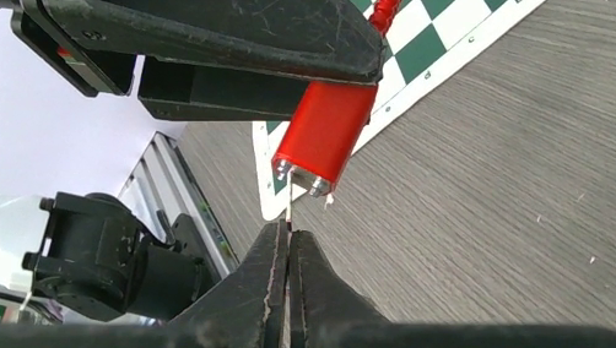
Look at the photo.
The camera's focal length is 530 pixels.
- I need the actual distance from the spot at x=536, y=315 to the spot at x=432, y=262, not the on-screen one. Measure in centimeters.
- Around 7.0 centimeters
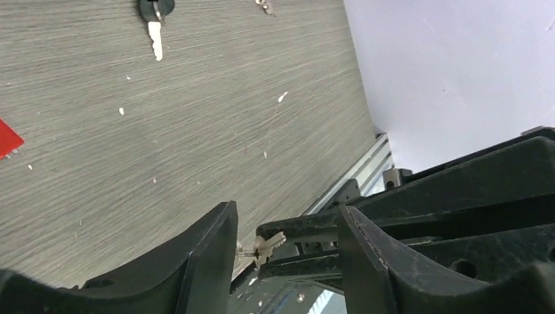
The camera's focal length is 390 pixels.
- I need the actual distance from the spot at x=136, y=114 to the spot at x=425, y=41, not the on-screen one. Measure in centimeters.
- Around 56.9 centimeters
